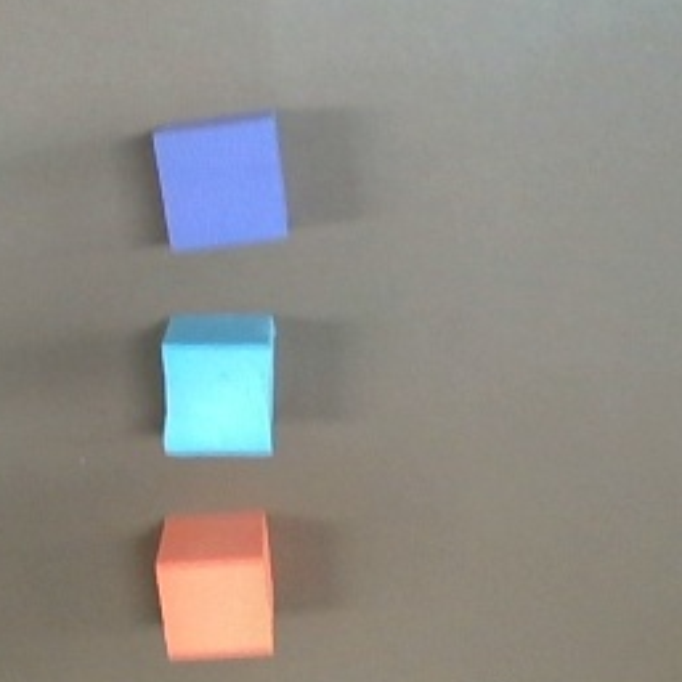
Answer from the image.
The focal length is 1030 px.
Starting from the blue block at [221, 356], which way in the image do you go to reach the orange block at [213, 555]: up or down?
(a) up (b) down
(b)
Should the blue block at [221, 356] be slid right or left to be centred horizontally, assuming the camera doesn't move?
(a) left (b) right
(b)
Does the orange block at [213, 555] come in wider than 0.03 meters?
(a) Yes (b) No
(a)
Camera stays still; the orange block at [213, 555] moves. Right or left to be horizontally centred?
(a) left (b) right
(b)
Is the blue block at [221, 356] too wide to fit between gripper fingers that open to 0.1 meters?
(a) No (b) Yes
(a)
